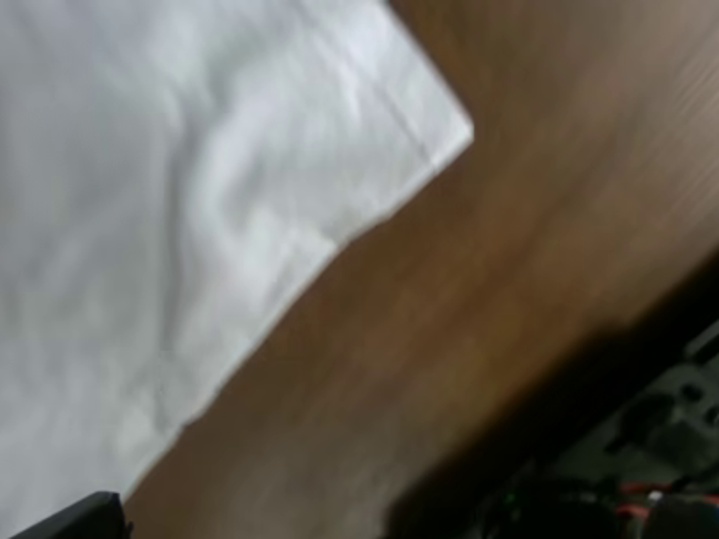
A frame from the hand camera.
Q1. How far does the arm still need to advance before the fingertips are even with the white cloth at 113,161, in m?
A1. 0.150

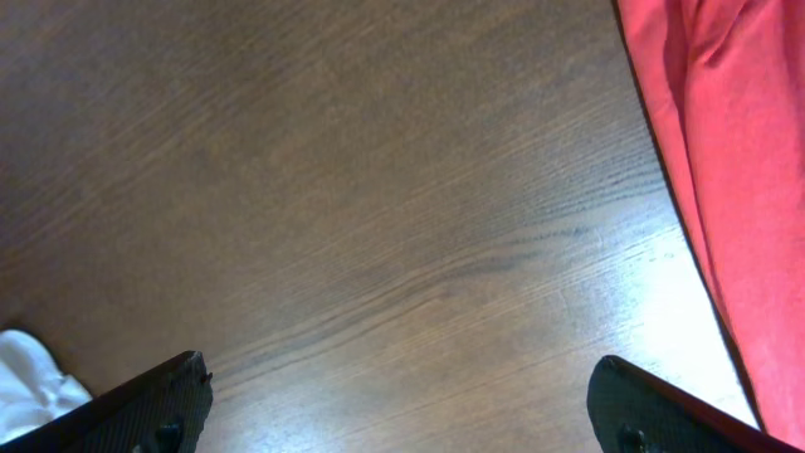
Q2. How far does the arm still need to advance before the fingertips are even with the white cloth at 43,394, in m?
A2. 0.180

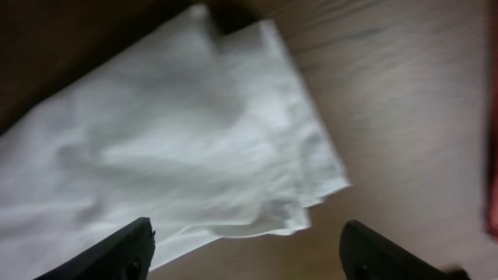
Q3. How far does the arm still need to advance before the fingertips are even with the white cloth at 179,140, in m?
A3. 0.070

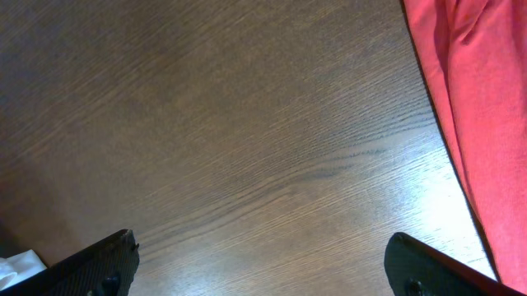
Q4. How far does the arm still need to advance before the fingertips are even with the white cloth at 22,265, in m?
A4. 0.169

